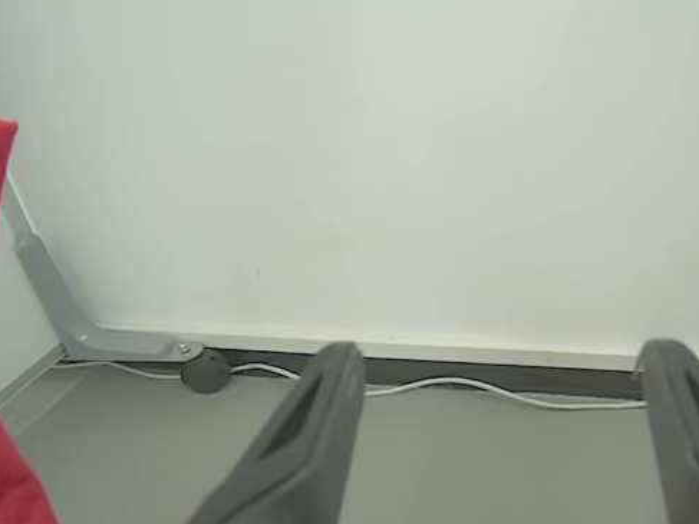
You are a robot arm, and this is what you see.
- Say the depth of the surface at (560, 217). Reply in plain English.
- I'd estimate 726 millimeters.
- Checking: how far is the surface at (533, 187) from the surface at (482, 382)? Reply in plain English.
- approx 265 millimeters
- For this image, determine the depth of the surface at (49, 345). Reply in plain English.
- Looks like 1016 millimeters.
